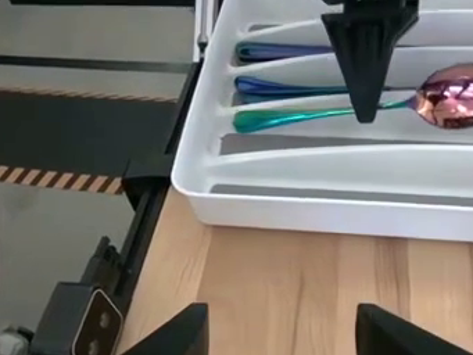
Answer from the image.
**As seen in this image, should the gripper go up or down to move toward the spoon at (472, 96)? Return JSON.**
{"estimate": "up"}

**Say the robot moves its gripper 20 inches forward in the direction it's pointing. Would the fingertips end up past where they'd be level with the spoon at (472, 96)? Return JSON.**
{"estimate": true}

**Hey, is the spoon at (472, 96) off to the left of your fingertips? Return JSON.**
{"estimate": false}

